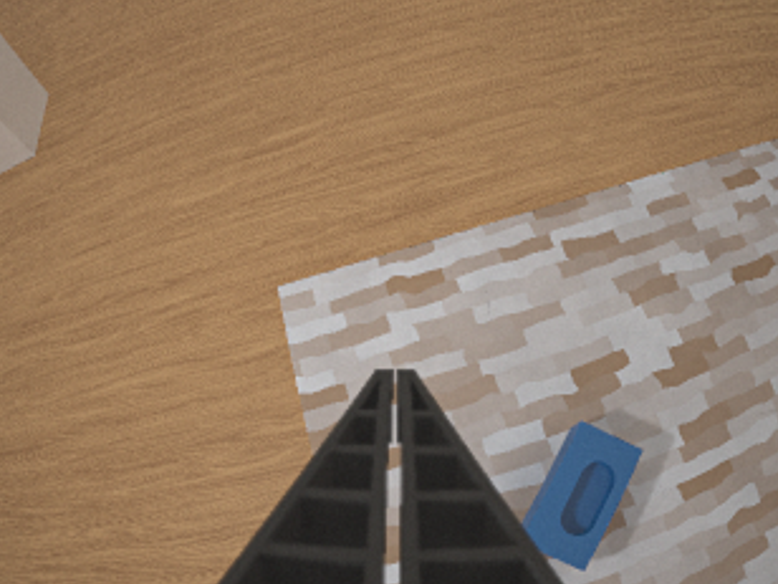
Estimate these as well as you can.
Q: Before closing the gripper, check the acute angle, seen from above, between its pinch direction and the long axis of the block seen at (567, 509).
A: about 60°
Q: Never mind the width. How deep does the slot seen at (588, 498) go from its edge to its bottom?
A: about 0.6 inches
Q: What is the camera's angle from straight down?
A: about 24°
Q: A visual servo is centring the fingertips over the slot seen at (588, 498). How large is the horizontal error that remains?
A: about 4.9 inches
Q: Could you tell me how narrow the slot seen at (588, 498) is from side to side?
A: about 1.2 inches
